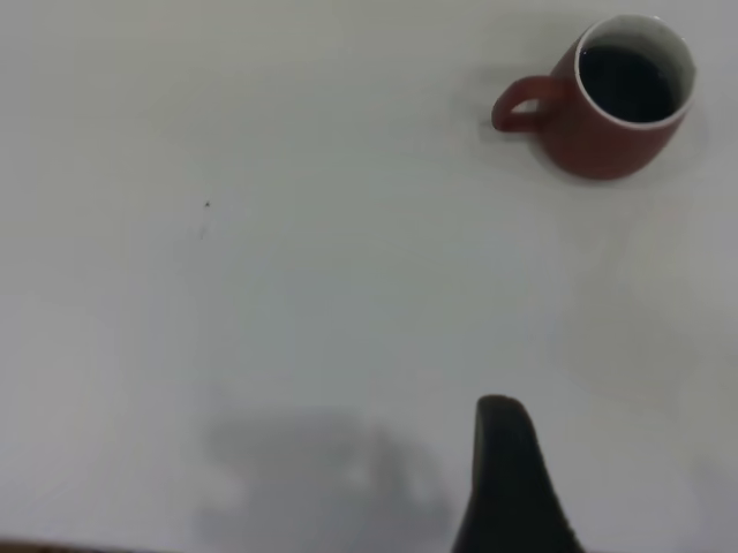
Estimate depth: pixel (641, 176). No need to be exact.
53 cm
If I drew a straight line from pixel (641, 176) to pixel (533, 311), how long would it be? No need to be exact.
13 cm
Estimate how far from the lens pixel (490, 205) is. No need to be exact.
52 cm
